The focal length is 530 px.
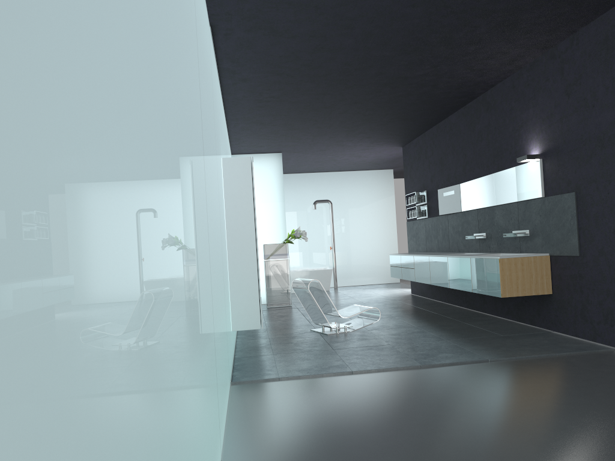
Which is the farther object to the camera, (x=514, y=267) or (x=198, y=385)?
(x=514, y=267)

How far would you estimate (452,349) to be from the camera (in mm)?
6605

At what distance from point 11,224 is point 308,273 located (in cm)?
1554

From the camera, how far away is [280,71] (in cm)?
728

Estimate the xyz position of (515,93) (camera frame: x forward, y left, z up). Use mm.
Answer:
(7981, -3119, 2222)

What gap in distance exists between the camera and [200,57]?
390cm

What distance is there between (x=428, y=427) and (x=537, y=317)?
450 cm

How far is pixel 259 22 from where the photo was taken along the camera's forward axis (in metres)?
5.66

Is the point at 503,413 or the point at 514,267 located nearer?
the point at 503,413

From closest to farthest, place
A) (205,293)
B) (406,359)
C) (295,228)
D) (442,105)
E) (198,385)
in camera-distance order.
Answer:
(198,385)
(205,293)
(406,359)
(442,105)
(295,228)

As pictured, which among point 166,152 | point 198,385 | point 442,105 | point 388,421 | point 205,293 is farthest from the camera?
point 442,105

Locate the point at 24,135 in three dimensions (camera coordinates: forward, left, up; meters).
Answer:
(0.63, 0.33, 0.13)

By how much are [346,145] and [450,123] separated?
3.10 m

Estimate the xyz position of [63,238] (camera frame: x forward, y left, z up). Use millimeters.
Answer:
(744, 340, 5)

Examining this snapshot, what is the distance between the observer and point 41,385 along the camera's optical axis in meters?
0.63

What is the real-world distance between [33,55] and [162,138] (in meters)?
1.08

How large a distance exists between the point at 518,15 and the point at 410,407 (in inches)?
173

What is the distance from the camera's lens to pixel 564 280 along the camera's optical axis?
7.01 m

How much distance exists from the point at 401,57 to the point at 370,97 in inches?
72.1

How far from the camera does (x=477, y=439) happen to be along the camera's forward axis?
366cm

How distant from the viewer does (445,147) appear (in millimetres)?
10814

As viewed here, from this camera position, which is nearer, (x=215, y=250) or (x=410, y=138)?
(x=215, y=250)

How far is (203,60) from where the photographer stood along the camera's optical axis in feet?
13.7
